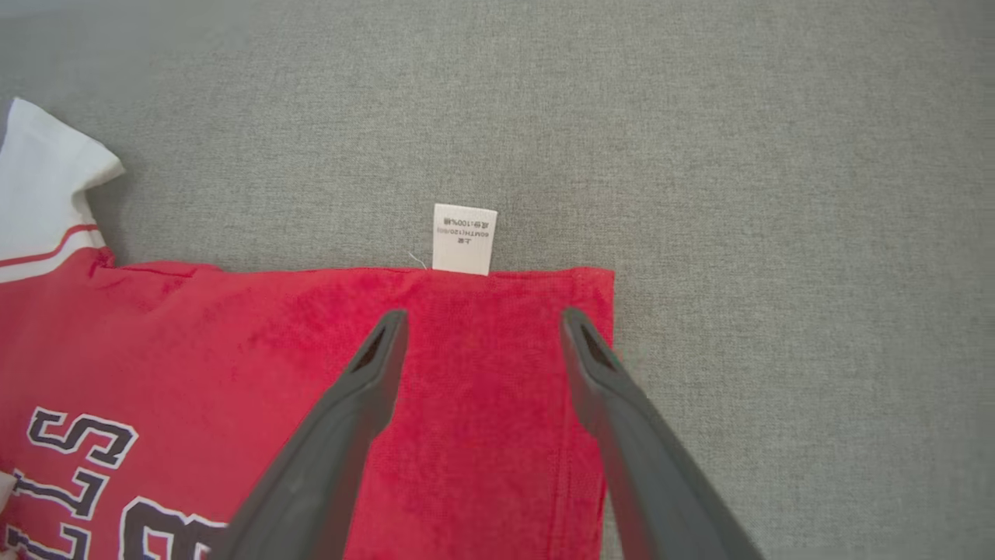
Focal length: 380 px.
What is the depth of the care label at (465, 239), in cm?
15.8
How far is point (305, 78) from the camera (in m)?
0.218
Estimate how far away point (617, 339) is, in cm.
16.5
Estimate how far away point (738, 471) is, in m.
0.153
